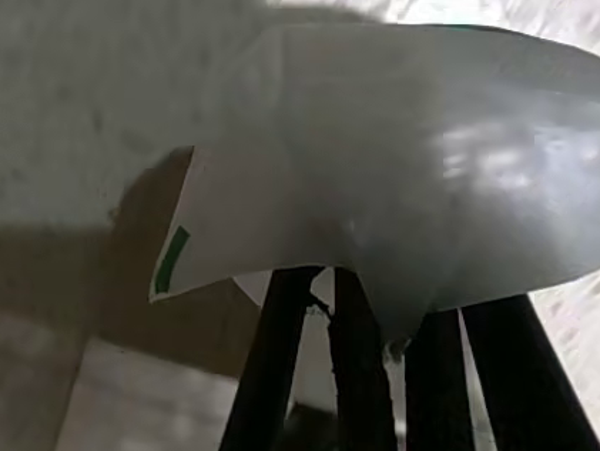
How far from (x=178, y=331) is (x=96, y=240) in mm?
27

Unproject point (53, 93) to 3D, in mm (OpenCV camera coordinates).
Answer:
(-53, -29, 200)

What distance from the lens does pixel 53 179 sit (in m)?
0.203

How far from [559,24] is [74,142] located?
0.107 meters

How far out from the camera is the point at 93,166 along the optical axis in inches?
7.99

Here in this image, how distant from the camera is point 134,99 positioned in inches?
7.88

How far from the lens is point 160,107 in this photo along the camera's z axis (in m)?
0.200

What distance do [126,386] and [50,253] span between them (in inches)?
40.23

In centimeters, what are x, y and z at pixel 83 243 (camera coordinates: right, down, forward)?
(-4.8, 0.4, 20.6)

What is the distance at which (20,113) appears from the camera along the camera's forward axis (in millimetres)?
201

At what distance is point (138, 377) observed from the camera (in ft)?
3.893

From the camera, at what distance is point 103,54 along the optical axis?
19.8 centimetres

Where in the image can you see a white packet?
[490, 153]

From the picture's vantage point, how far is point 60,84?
20.0 centimetres

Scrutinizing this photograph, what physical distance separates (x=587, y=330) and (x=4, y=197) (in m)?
0.134
